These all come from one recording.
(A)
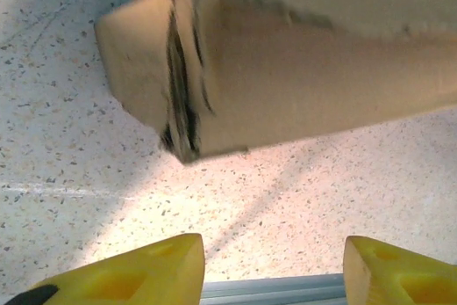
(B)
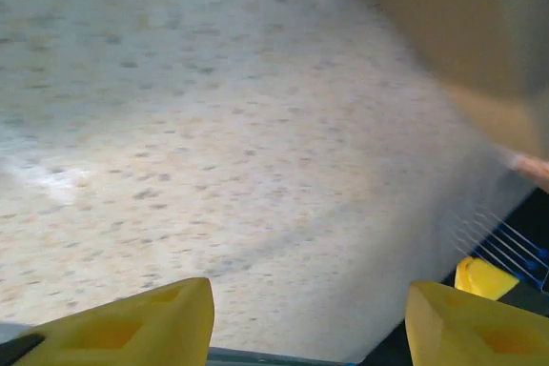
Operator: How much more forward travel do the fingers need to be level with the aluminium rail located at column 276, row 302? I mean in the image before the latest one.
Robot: 182 mm in the pointing direction.
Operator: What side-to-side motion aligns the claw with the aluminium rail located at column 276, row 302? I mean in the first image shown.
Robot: 6 mm to the right, more or less.
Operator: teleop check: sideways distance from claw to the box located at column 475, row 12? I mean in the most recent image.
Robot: Roughly 52 mm to the right for the box located at column 475, row 12.
